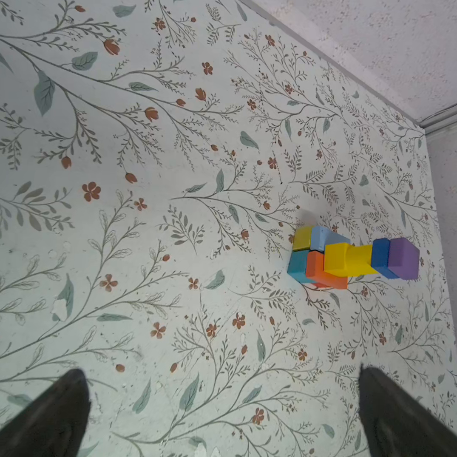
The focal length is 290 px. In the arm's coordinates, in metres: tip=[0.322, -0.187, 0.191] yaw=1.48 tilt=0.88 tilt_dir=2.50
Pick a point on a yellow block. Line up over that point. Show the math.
Yellow block: at (342, 258)
Where the gripper would land: (109, 334)
Gap right in the picture ≈ 0.230 m
Gap up in the picture ≈ 0.067 m
Picture right, in the arm's axes = (cos(yaw), sin(yaw)) = (cos(1.48), sin(1.48)) = (0.091, 0.996)
Picture up, in the arm's axes = (-sin(yaw), cos(yaw)) = (-0.996, 0.091)
Move = gap right × picture right + gap up × picture up = 0.230 × (0.091, 0.996) + 0.067 × (-0.996, 0.091) = (-0.046, 0.235) m
Goal = tip + move = (0.322, -0.187) + (-0.046, 0.235) = (0.276, 0.048) m
Length of the move = √((-0.046)² + 0.235²) = 0.239 m
Lined up before moving (within 0.02 m)? 0.239 ≥ 0.02, so no
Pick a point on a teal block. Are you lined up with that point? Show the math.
Teal block: at (298, 268)
Where the gripper would land: (109, 334)
Gap right in the picture ≈ 0.216 m
Gap up in the picture ≈ 0.061 m
Picture right, in the arm's axes = (cos(yaw), sin(yaw)) = (cos(1.48), sin(1.48)) = (0.091, 0.996)
Picture up, in the arm's axes = (-sin(yaw), cos(yaw)) = (-0.996, 0.091)
Move = gap right × picture right + gap up × picture up = 0.216 × (0.091, 0.996) + 0.061 × (-0.996, 0.091) = (-0.041, 0.221) m
Goal = tip + move = (0.322, -0.187) + (-0.041, 0.221) = (0.281, 0.034) m
Length of the move = √((-0.041)² + 0.221²) = 0.225 m
Lined up (within 0.02 m)? 0.225 ≥ 0.02, so no
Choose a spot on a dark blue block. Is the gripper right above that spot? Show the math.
Dark blue block: at (381, 258)
Where the gripper would land: (109, 334)
Gap right in the picture ≈ 0.232 m
Gap up in the picture ≈ 0.062 m
Picture right, in the arm's axes = (cos(yaw), sin(yaw)) = (cos(1.48), sin(1.48)) = (0.091, 0.996)
Picture up, in the arm's axes = (-sin(yaw), cos(yaw)) = (-0.996, 0.091)
Move = gap right × picture right + gap up × picture up = 0.232 × (0.091, 0.996) + 0.062 × (-0.996, 0.091) = (-0.041, 0.237) m
Goal = tip + move = (0.322, -0.187) + (-0.041, 0.237) = (0.281, 0.050) m
Length of the move = √((-0.041)² + 0.237²) = 0.241 m
Lined up (within 0.02 m)? 0.241 ≥ 0.02, so no
